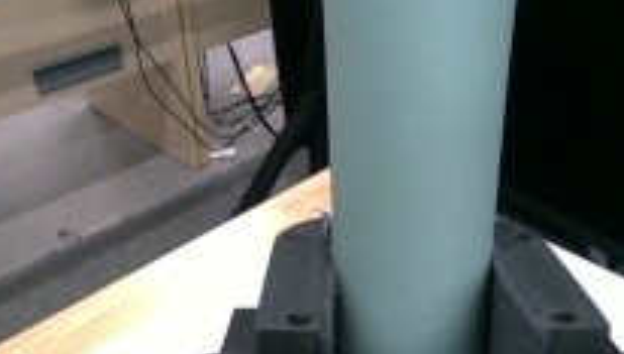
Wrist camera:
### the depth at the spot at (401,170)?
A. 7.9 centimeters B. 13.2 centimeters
A

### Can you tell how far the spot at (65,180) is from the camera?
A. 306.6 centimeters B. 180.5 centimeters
B

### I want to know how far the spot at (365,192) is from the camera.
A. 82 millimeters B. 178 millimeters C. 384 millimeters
A

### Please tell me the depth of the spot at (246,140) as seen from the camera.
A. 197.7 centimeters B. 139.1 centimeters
A

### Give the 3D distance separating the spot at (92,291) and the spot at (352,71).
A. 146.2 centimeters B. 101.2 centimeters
A

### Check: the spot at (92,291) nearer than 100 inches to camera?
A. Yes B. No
A

